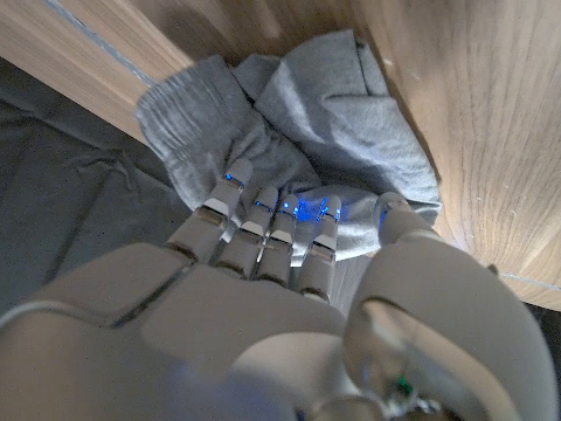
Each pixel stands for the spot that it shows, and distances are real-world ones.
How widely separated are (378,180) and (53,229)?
1.641 ft

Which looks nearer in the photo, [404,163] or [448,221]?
[404,163]

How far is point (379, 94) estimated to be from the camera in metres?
0.141

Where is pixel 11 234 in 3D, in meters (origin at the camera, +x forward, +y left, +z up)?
(0.397, 0.390, -0.033)

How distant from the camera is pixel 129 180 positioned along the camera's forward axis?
0.512 meters

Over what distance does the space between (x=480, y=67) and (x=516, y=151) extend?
0.080 meters

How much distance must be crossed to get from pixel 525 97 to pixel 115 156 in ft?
1.847

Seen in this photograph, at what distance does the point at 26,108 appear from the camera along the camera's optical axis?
40.3 cm

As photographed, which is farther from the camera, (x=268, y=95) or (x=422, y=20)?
(x=268, y=95)

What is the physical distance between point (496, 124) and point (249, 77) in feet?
0.510

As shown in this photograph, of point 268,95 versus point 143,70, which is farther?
point 143,70

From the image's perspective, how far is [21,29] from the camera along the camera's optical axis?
28.6 cm

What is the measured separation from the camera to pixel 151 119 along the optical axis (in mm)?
150

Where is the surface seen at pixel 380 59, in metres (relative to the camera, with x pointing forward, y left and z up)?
(0.140, -0.055, 0.076)

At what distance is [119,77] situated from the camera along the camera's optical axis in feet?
0.980

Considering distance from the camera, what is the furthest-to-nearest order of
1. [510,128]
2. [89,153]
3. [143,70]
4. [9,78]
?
[89,153]
[9,78]
[143,70]
[510,128]

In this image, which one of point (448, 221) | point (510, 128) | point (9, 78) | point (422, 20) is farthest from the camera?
point (9, 78)

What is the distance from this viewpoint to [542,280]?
37.8cm

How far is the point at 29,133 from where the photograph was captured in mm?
406

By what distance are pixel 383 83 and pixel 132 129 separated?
0.454m

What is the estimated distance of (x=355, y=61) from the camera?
0.434ft

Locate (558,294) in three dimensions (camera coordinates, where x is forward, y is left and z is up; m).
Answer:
(0.417, -0.477, -0.133)
